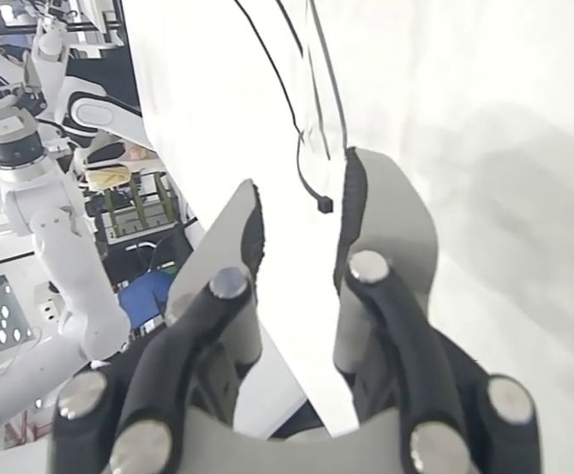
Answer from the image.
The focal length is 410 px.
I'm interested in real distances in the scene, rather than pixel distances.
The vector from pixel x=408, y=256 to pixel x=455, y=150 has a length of 6.2 centimetres.
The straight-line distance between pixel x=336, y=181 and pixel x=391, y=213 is 11.0 centimetres.
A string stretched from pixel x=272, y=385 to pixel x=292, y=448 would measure 54.5 centimetres.
